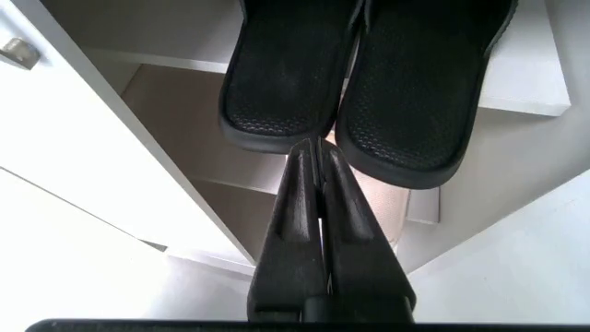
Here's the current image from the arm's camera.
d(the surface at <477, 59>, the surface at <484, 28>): 2.5 cm
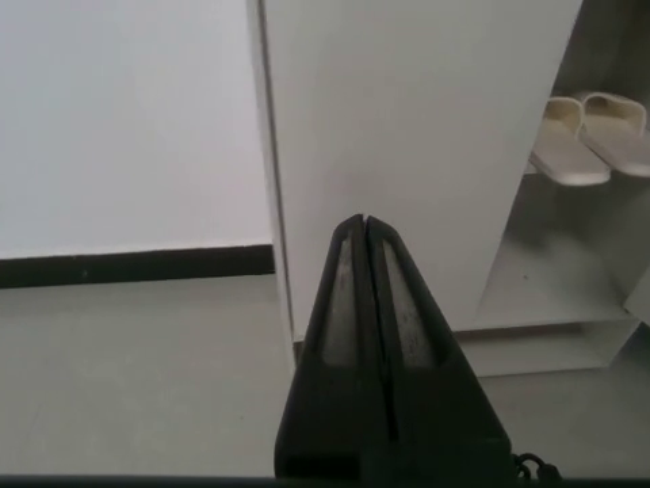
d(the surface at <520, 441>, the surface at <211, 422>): 51.7 cm
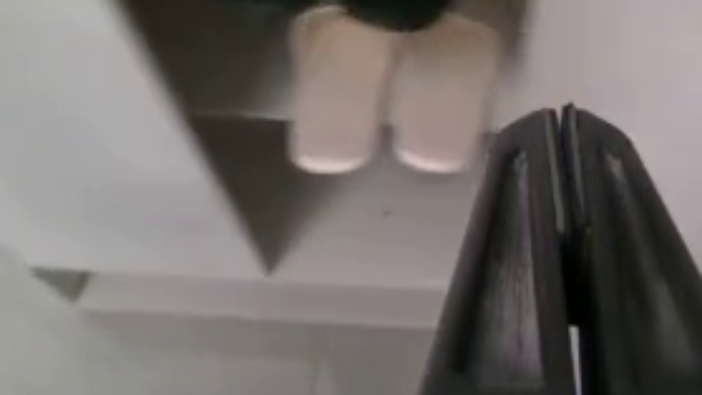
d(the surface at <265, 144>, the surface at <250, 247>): 18.0 cm
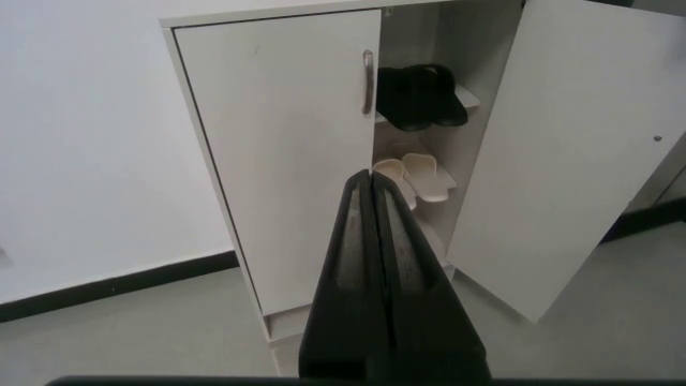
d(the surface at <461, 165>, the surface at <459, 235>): 18.9 cm
